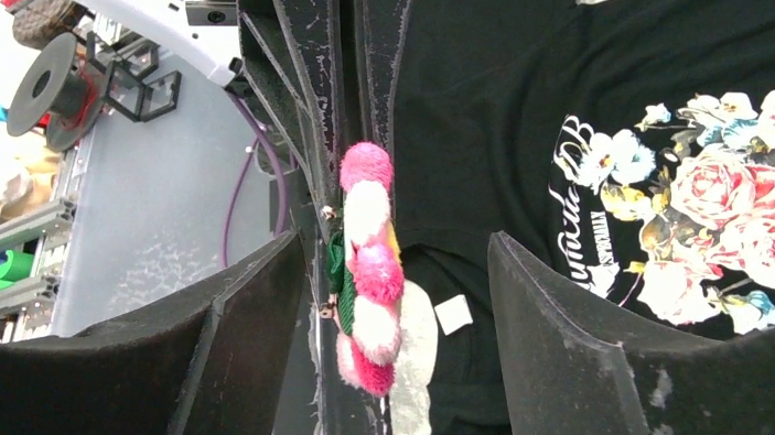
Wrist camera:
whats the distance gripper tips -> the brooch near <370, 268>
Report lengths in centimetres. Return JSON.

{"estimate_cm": 6.6}

